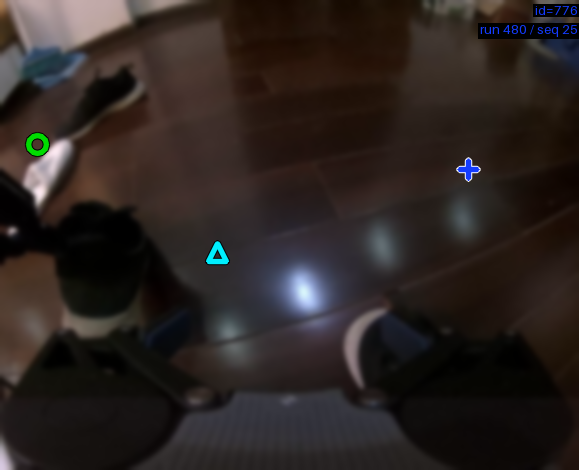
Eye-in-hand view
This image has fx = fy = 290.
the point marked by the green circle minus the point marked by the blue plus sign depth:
120mm
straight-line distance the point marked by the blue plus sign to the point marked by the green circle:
1068mm
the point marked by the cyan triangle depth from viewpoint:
390mm
